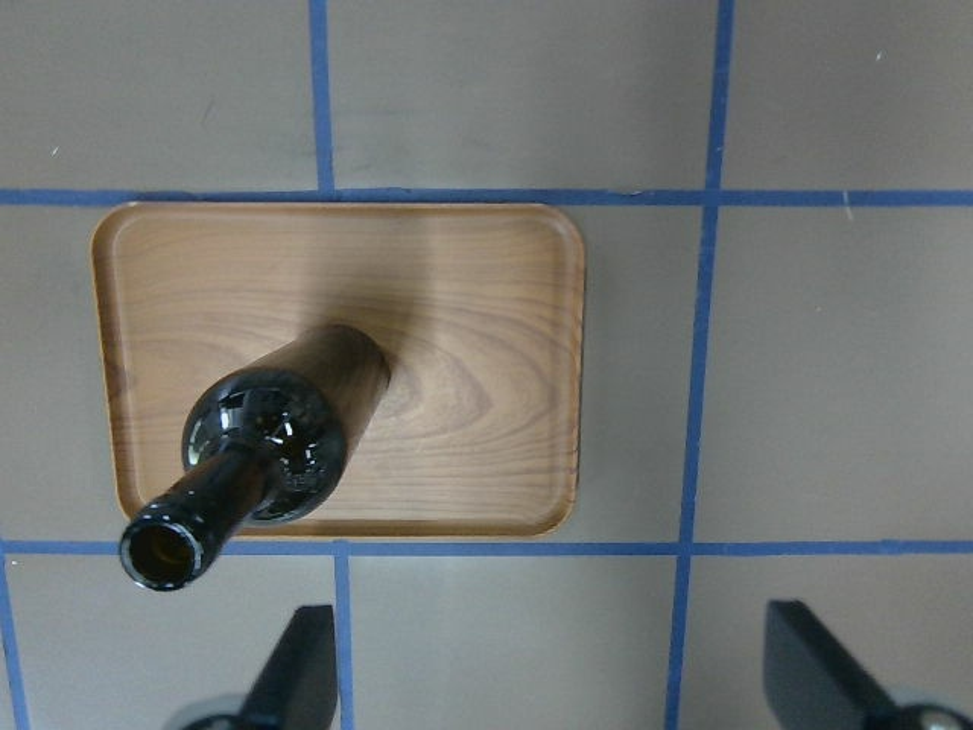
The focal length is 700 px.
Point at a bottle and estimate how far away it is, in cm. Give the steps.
Position in the image: (271, 434)
Endpoints: (211, 388), (288, 521)
Size in pixels = √((288 - 211)² + (521 - 388)²) = 154 px
Actual size ≈ 6.5 cm
Depth = focal length · actual size / size in pixels = 700 · 6.5 / 154 = 29.5 cm
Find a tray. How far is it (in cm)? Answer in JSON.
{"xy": [467, 292], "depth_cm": 45.3}
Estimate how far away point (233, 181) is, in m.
0.44
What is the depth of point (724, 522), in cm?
49.2
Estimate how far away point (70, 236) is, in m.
0.45
